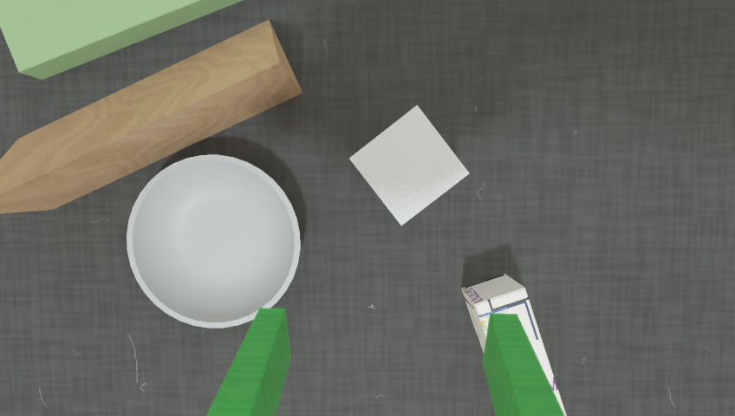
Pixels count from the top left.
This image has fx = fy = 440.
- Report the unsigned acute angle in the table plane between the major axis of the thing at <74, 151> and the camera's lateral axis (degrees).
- Roughly 25 deg
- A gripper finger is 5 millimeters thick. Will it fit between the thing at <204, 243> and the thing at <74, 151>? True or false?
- True
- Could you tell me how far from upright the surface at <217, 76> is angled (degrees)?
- Roughly 36 deg
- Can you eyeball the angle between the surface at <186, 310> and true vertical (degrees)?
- Roughly 28 deg
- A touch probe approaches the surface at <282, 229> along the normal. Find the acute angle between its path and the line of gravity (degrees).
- Roughly 44 deg
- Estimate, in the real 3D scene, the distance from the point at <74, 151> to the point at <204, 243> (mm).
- Roughly 78 millimeters
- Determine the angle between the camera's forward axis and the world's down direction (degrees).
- Roughly 3 deg
